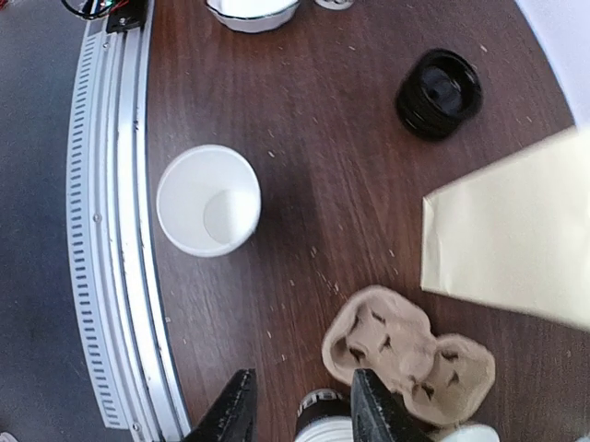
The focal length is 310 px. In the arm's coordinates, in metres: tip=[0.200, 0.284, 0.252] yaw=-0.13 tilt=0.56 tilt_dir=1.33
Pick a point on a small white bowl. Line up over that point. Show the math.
Small white bowl: at (191, 192)
Going straight down, the gripper lands at: (289, 300)
Offset right in the image ≈ -0.080 m
Offset up in the image ≈ 0.098 m
Image right, in the arm's axes = (cos(yaw), sin(yaw)) = (cos(-0.13), sin(-0.13)) = (0.992, -0.130)
Image up, in the arm's axes = (-sin(yaw), cos(yaw)) = (0.130, 0.992)
Move = offset right * image right + offset up * image up = -0.080 * (0.992, -0.130) + 0.098 * (0.130, 0.992) = (-0.067, 0.108) m
Goal = tip + move = (0.200, 0.284) + (-0.067, 0.108) = (0.133, 0.392) m
Distance to move = sqrt((-0.067)^2 + 0.108^2) = 0.127 m
Lined up before moving (within 0.02 m)? 0.127 >= 0.02, so no
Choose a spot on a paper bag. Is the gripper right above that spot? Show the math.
Paper bag: at (507, 232)
Going straight down, the gripper lands at: (289, 300)
Offset right in the image ≈ 0.163 m
Offset up in the image ≈ 0.057 m
Image right, in the arm's axes = (cos(yaw), sin(yaw)) = (cos(-0.13), sin(-0.13)) = (0.992, -0.130)
Image up, in the arm's axes = (-sin(yaw), cos(yaw)) = (0.130, 0.992)
Move = offset right * image right + offset up * image up = 0.163 * (0.992, -0.130) + 0.057 * (0.130, 0.992) = (0.169, 0.035) m
Goal = tip + move = (0.200, 0.284) + (0.169, 0.035) = (0.369, 0.319) m
Distance to move = sqrt(0.169^2 + 0.035^2) = 0.173 m
Lined up (within 0.02 m)? 0.173 >= 0.02, so no
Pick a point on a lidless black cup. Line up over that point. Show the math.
Lidless black cup: at (439, 96)
Going straight down, the gripper lands at: (289, 300)
Offset right in the image ≈ 0.177 m
Offset up in the image ≈ 0.227 m
Image right, in the arm's axes = (cos(yaw), sin(yaw)) = (cos(-0.13), sin(-0.13)) = (0.992, -0.130)
Image up, in the arm's axes = (-sin(yaw), cos(yaw)) = (0.130, 0.992)
Move = offset right * image right + offset up * image up = 0.177 * (0.992, -0.130) + 0.227 * (0.130, 0.992) = (0.205, 0.202) m
Goal = tip + move = (0.200, 0.284) + (0.205, 0.202) = (0.405, 0.486) m
Distance to move = sqrt(0.205^2 + 0.202^2) = 0.288 m
Lined up before moving (within 0.02 m)? 0.288 >= 0.02, so no
